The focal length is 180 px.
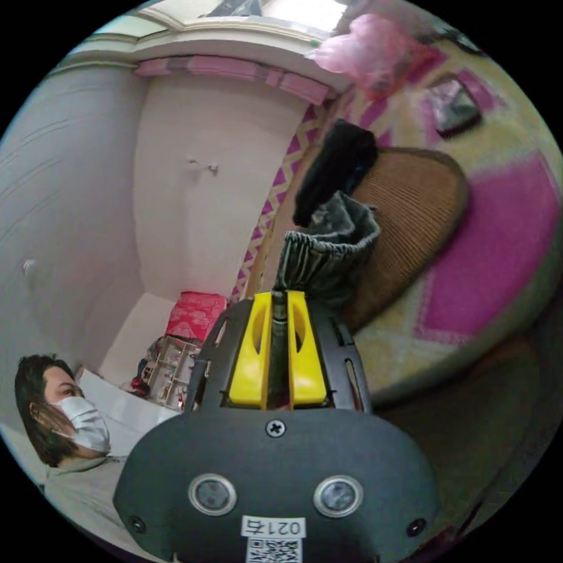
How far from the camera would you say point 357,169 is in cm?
38.4

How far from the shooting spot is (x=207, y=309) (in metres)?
3.42

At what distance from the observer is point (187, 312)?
10.873 feet

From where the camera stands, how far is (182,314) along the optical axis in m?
3.27

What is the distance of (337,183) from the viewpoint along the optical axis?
1.439ft

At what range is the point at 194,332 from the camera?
3.15m
